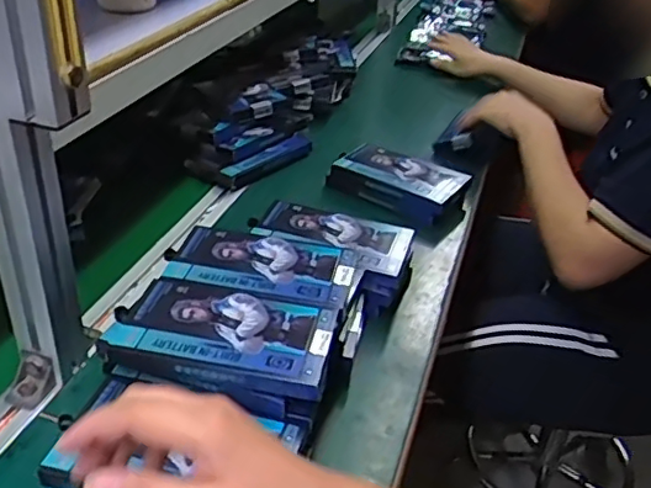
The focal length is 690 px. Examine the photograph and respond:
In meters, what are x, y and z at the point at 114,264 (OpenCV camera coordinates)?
(-0.309, 0.030, 1.007)

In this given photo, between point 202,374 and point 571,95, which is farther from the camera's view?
point 571,95

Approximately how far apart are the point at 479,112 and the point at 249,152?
0.323 meters

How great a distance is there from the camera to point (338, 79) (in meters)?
1.175

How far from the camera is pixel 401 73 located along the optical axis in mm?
1373

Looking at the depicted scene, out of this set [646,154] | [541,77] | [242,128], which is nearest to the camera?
[646,154]

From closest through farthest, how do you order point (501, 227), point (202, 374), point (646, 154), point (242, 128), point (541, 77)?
1. point (202, 374)
2. point (646, 154)
3. point (242, 128)
4. point (501, 227)
5. point (541, 77)

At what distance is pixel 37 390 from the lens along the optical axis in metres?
0.592

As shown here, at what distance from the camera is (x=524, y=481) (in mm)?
1343

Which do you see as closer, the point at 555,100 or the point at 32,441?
the point at 32,441

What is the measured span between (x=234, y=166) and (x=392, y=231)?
28.3 cm

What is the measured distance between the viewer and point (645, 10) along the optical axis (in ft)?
2.699

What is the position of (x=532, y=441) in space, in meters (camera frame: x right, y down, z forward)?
(0.415, 0.398, 1.387)

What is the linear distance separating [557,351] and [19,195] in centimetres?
78.1

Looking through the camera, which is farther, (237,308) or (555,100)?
(555,100)

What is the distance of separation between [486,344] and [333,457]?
1.807 ft

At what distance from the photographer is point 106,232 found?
1016 mm

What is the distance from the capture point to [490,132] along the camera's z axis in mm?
973

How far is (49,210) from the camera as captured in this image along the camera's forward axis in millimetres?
532

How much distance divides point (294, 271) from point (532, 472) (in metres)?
0.942

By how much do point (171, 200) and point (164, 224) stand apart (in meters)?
0.037

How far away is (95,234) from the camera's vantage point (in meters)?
1.017

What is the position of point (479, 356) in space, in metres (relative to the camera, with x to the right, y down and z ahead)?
(0.233, 0.172, 1.049)
